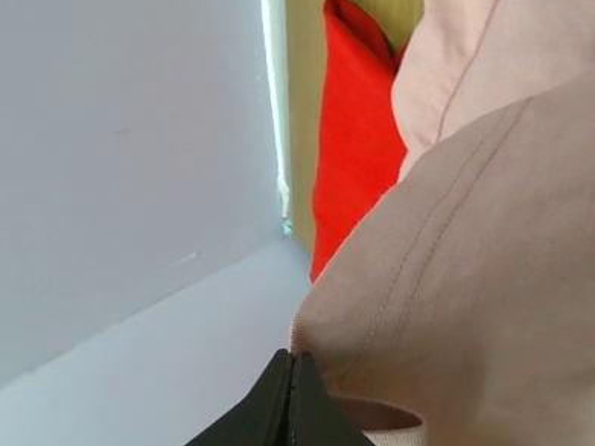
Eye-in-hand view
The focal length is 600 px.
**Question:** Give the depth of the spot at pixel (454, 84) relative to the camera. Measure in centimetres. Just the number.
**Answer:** 27.4

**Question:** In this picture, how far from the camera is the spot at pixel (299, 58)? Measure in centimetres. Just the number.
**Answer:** 45.1

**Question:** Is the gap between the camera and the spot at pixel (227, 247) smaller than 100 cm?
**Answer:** yes

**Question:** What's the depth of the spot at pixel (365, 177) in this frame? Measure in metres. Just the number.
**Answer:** 0.384

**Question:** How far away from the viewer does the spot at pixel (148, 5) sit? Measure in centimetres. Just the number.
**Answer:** 41.7

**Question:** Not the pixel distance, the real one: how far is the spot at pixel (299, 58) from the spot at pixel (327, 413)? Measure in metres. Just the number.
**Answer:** 0.386

